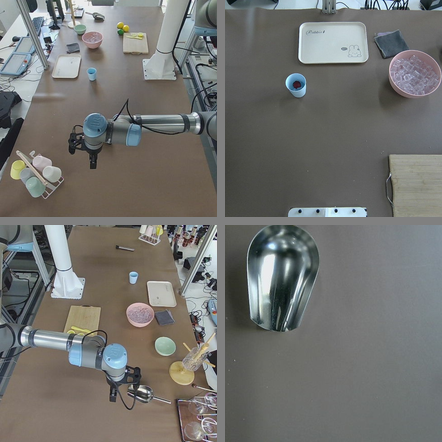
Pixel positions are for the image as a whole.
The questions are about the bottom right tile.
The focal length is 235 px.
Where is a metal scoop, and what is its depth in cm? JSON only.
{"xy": [281, 280], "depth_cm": 33.3}
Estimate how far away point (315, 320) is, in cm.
35.6
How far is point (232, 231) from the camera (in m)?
0.35
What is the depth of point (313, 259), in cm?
32.3
